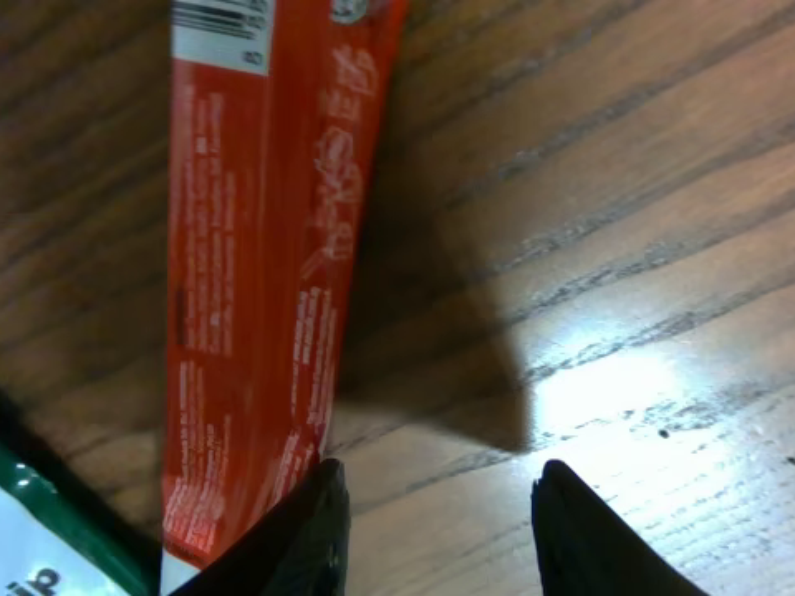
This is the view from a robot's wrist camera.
To line up with the packet located at (284, 63), should the gripper slide right or left?
A) right
B) left
B) left
Which vertical direction in the image leads the gripper toward the packet located at (284, 63)?
A) down
B) up
B) up
right or left: which way should the barcode located at (221, 27) be moved, in this photo, to come into line with the gripper?
A) right
B) left
A) right
